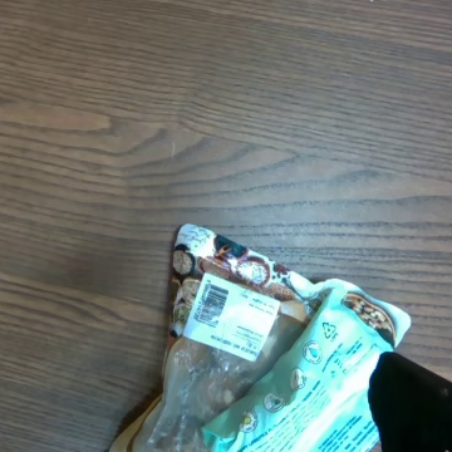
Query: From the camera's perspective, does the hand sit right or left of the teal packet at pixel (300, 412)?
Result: left
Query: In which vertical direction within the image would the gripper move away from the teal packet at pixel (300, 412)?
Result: up
